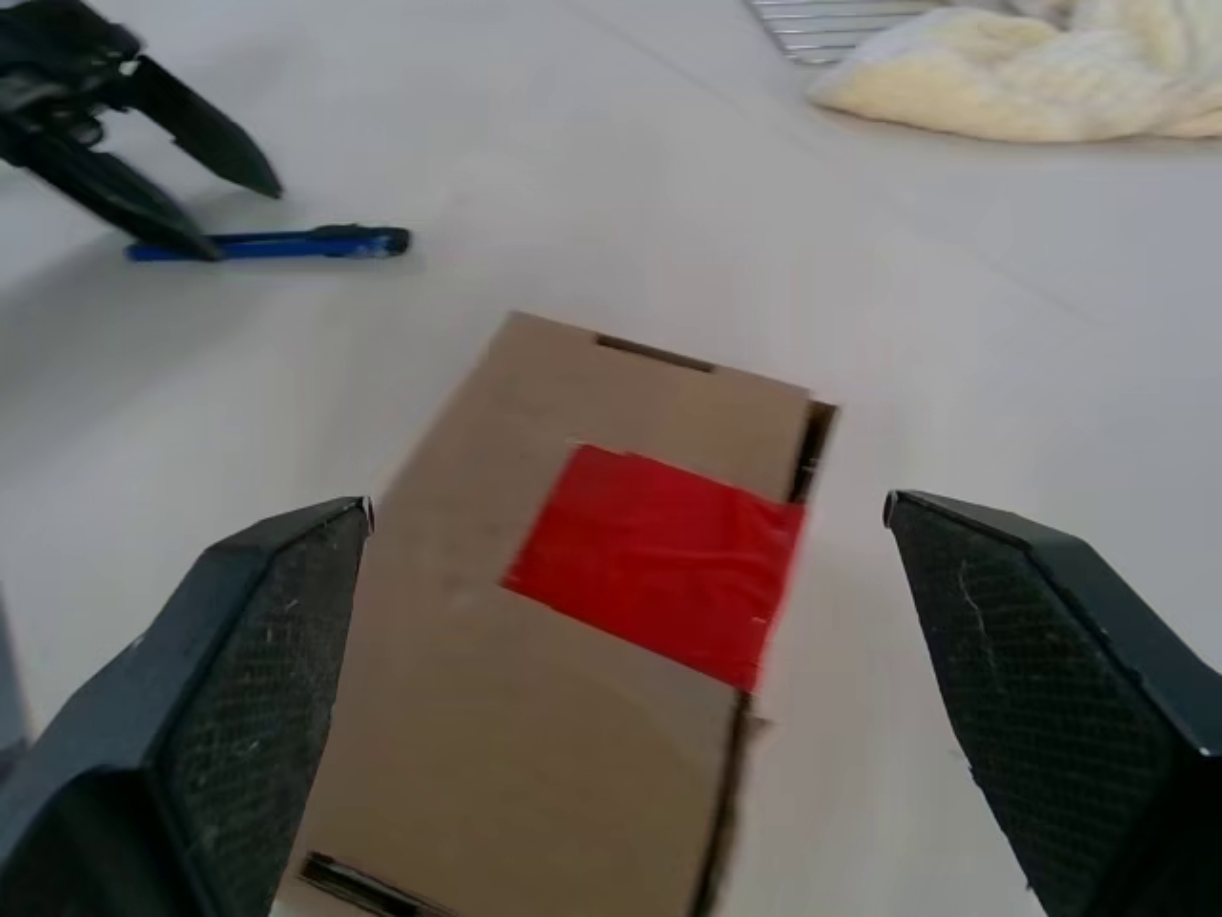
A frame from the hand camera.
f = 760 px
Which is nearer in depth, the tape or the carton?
The carton
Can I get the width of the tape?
0.055 m
